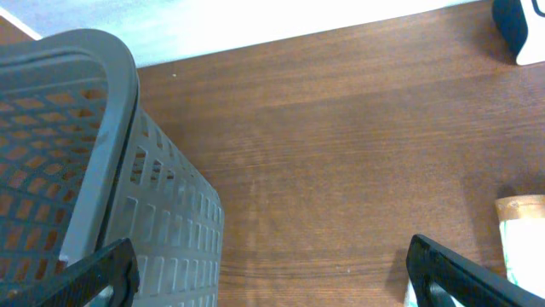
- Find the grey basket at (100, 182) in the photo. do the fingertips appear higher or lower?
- lower
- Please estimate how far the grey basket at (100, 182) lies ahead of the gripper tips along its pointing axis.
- 5.0cm
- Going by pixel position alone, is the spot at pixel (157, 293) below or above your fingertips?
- below
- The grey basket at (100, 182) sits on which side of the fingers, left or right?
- left
